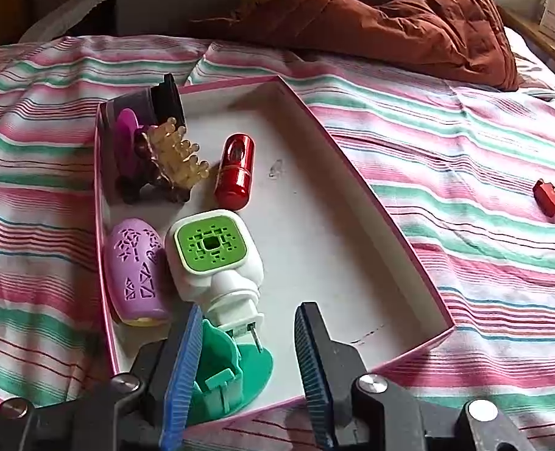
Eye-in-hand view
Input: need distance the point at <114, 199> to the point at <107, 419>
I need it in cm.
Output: Roughly 23.4 cm.
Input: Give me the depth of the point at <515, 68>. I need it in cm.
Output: Estimated at 54.4 cm.
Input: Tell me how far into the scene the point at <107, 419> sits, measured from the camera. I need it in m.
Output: 0.063 m from the camera.
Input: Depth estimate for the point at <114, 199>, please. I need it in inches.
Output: Close to 10.7 in.
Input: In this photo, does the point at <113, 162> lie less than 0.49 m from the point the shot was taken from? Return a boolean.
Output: true
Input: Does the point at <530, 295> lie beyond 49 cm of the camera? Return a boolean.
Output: false
